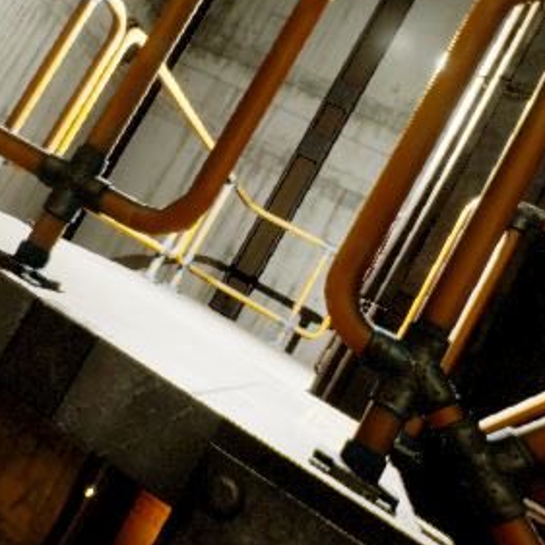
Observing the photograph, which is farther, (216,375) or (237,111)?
(216,375)

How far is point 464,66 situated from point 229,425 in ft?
3.37

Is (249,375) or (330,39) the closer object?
(249,375)

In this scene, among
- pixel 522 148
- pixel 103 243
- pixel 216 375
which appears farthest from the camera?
pixel 103 243

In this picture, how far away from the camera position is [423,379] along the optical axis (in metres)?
1.45

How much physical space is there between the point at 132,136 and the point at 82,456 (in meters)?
5.70

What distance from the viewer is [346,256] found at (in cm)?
152

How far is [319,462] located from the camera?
4.67ft

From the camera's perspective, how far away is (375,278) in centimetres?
367

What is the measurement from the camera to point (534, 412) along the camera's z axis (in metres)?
3.04

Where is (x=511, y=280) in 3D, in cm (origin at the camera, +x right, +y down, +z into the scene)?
(126, 2, 351)

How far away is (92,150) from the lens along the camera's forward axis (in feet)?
5.41

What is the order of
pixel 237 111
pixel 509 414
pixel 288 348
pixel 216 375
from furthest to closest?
1. pixel 288 348
2. pixel 509 414
3. pixel 216 375
4. pixel 237 111

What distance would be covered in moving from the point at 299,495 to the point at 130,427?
0.39 meters

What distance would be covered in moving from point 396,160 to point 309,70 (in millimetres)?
9990

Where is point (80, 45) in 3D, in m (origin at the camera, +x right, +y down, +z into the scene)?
(-3.04, -3.59, 9.26)

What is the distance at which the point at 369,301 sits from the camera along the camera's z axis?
12.0 feet

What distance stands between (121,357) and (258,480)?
1.34 feet

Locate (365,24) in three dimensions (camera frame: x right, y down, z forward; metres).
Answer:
(1.62, -4.45, 10.94)

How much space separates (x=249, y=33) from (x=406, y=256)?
8843mm

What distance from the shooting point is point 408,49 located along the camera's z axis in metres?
10.8

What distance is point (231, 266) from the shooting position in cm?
1038

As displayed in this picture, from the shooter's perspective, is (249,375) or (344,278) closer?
(344,278)
